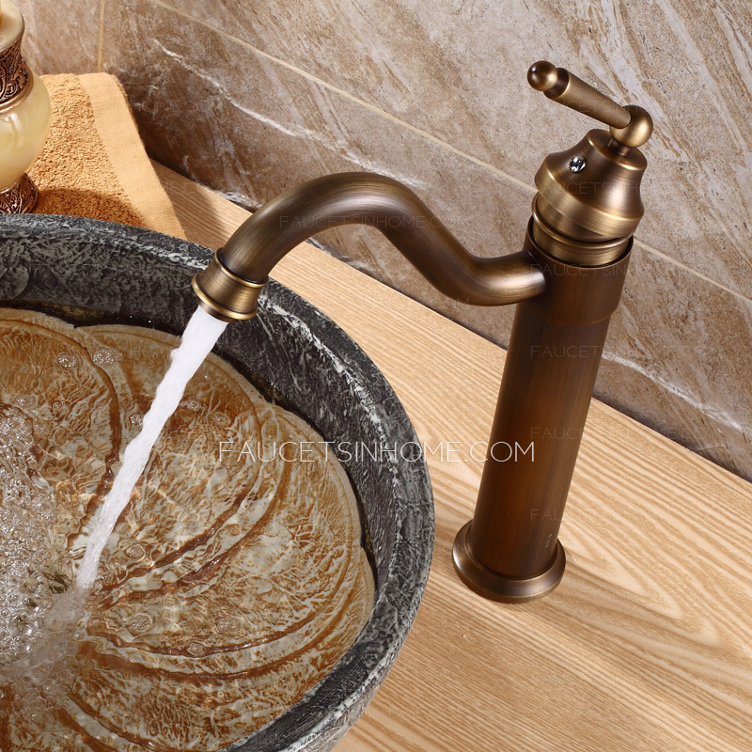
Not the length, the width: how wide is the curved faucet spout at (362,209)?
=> The curved faucet spout at (362,209): about 2.4 centimeters.
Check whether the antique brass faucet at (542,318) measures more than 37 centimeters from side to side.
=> No.
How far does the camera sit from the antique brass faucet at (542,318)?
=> That's 77.3 centimeters.
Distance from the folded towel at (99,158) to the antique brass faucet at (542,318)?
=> Around 49.2 centimeters, point to point.
